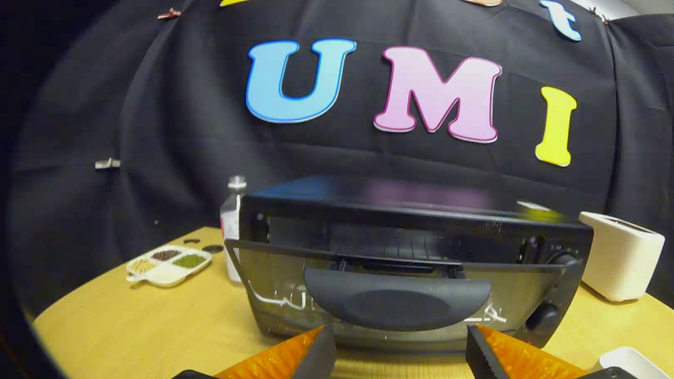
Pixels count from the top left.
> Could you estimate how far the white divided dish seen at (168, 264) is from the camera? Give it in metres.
The depth is 0.418 metres.
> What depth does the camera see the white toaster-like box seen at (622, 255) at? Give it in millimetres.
Roughly 264 millimetres from the viewpoint.
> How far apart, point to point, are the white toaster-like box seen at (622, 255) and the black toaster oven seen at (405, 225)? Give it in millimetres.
I'd say 465 millimetres.
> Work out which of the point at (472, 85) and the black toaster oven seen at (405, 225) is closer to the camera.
Going with the black toaster oven seen at (405, 225).
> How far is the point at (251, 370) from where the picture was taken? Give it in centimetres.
It's roughly 8.9 centimetres from the lens.
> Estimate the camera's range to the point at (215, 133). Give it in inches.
Depth: 30.9 inches.
